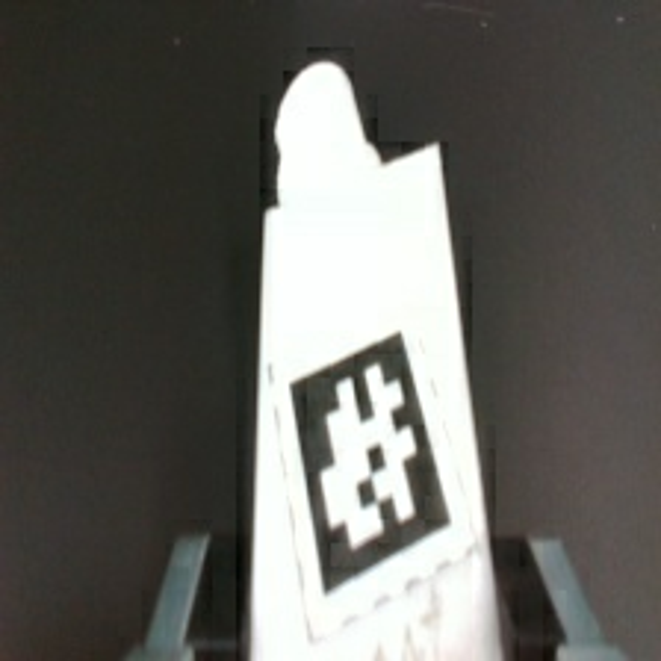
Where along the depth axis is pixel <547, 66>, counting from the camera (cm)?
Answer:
Maybe 15.6 cm.
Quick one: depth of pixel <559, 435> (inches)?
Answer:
The depth is 4.5 in.
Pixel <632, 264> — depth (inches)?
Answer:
It's about 5.2 in away.
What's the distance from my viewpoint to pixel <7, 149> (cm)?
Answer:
Roughly 13.3 cm from the viewpoint.
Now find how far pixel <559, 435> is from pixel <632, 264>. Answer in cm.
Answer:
Approximately 4.2 cm.
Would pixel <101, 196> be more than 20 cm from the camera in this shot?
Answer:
no
